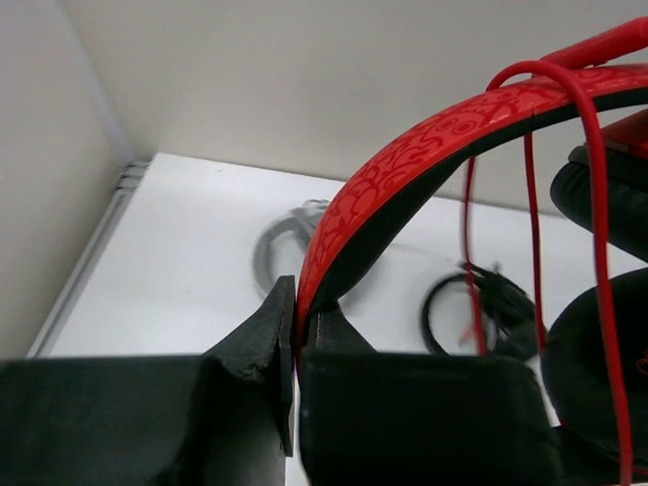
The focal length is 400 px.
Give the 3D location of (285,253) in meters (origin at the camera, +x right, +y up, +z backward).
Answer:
(-0.066, -0.012, -0.673)

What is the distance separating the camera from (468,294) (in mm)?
660

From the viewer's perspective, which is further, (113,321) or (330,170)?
(330,170)

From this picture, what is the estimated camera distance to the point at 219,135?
721 millimetres

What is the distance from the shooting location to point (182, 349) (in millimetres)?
566

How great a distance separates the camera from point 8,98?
19.41 inches

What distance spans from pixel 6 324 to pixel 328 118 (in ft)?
1.824

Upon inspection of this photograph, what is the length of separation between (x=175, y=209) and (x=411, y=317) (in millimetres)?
445

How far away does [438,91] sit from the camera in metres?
0.588

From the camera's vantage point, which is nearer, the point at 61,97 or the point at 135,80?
the point at 61,97

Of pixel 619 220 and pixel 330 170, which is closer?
pixel 619 220

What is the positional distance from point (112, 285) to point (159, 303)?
0.267 feet

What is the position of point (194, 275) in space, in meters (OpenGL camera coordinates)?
(-0.206, -0.047, -0.633)

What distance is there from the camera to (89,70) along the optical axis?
633mm

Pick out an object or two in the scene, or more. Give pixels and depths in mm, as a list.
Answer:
- headband (405, 172): 101 mm

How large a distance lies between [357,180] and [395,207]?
15 millimetres

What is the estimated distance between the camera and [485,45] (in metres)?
0.521

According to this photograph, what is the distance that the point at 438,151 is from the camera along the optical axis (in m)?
0.098
